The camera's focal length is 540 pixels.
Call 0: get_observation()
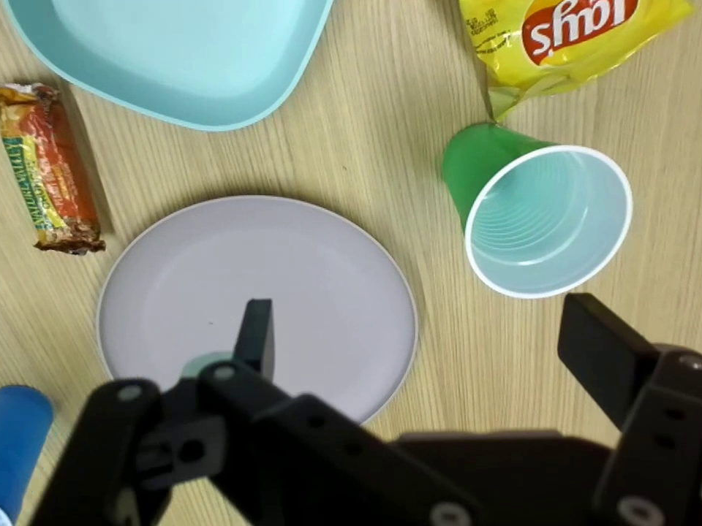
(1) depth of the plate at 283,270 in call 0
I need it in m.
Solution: 0.429
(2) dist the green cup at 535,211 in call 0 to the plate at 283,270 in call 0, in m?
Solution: 0.192
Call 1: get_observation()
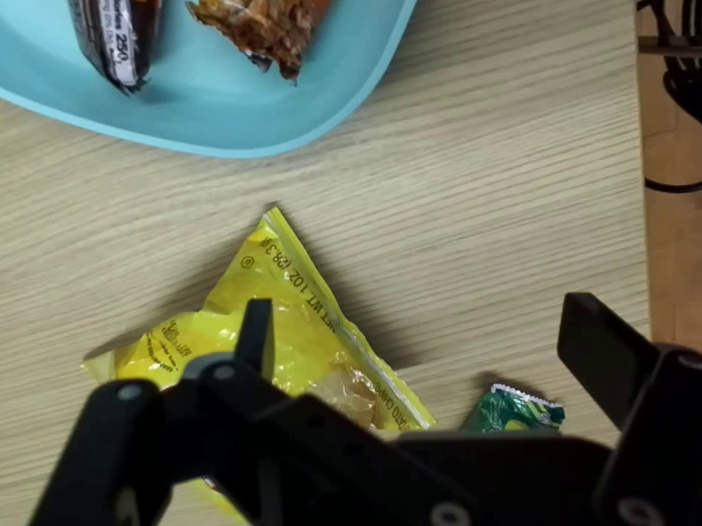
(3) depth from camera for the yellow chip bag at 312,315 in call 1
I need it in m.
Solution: 0.244
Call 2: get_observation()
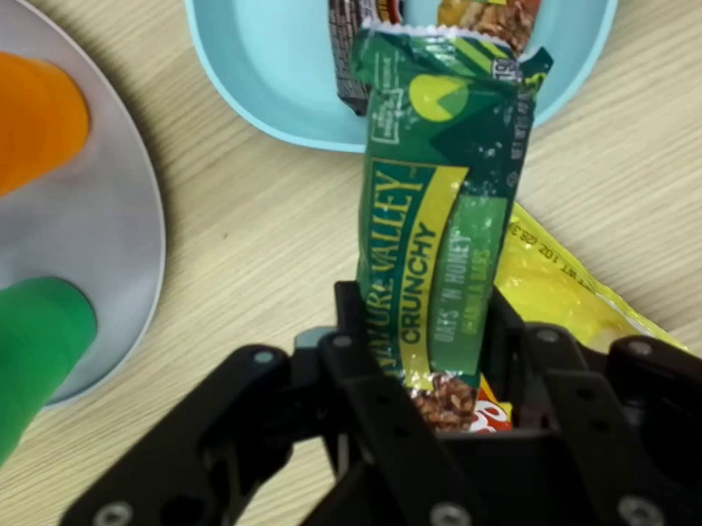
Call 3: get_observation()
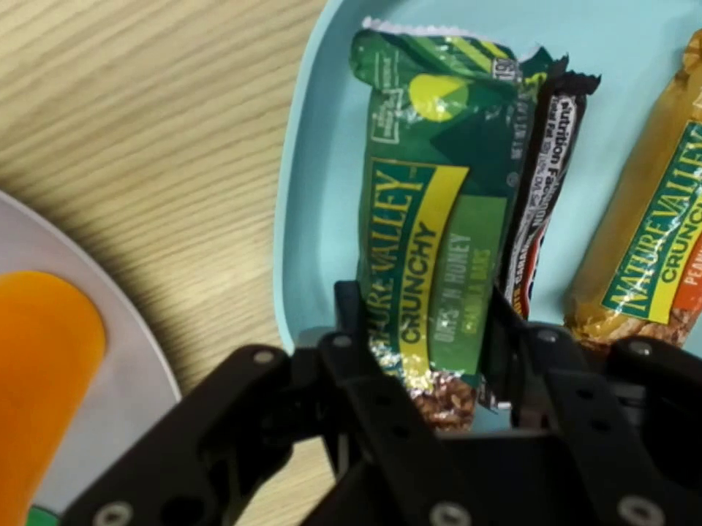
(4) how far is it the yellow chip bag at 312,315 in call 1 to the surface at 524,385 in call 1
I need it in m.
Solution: 0.136
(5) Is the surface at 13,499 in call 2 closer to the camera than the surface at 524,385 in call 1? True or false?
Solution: False
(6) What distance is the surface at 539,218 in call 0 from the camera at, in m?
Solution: 0.374
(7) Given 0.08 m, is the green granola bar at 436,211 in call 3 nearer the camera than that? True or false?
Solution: False
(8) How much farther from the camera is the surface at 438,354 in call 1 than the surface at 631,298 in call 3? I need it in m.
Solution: 0.096
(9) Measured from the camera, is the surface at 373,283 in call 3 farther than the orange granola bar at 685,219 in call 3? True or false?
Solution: False
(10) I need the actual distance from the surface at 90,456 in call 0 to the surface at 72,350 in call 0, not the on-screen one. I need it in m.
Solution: 0.410
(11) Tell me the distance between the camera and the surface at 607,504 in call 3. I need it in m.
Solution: 0.073
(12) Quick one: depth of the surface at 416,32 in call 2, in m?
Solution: 0.130
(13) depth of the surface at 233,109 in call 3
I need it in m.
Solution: 0.194
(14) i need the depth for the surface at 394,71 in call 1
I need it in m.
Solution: 0.225
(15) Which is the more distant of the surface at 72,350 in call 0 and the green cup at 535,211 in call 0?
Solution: surface at 72,350 in call 0
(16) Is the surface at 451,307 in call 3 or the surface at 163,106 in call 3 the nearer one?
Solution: surface at 451,307 in call 3
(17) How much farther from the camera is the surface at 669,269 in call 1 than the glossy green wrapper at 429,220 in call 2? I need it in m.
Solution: 1.094
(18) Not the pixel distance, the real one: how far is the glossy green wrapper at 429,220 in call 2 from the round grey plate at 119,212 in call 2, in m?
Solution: 0.223
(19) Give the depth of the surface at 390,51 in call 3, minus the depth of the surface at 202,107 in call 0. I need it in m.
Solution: -0.227
